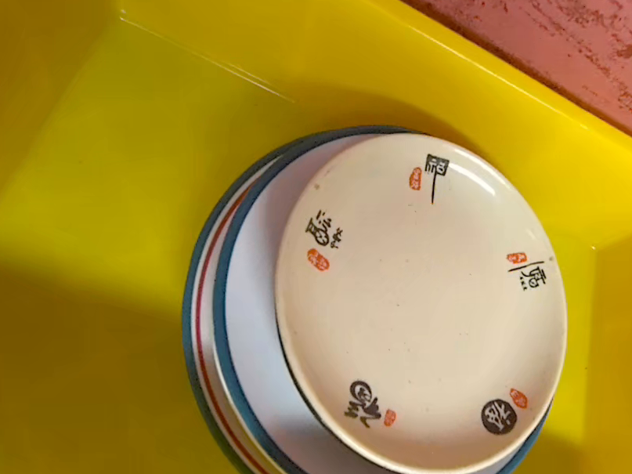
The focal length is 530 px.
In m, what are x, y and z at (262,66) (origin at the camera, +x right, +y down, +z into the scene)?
(-0.027, -0.091, 0.321)

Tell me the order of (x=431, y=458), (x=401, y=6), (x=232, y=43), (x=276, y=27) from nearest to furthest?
(x=431, y=458), (x=401, y=6), (x=276, y=27), (x=232, y=43)

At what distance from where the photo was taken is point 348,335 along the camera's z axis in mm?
242

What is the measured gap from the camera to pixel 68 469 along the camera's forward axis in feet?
0.83

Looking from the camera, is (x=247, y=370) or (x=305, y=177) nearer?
(x=247, y=370)

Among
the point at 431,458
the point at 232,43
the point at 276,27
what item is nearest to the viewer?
the point at 431,458

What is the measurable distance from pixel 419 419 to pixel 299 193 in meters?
0.11

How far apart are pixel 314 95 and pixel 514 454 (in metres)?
0.22

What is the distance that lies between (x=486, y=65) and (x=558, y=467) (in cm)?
22.4

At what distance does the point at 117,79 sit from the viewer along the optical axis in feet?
1.02

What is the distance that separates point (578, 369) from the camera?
12.54 inches

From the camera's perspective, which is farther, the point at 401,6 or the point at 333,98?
the point at 333,98

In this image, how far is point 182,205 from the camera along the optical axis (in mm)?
299

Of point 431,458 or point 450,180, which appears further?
point 450,180

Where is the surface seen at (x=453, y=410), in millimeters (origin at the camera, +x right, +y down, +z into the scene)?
(65, 77, 240)

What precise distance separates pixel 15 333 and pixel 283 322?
12.0cm

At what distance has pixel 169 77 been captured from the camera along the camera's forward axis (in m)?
0.32

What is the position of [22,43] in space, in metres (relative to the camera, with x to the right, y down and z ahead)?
(-0.112, -0.072, 0.249)

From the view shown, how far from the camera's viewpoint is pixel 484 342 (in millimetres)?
258

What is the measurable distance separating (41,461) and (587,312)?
1.010ft

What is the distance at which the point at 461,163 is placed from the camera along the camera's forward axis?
0.27 meters

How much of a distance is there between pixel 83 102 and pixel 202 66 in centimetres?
6.2

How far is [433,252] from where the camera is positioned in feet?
0.87
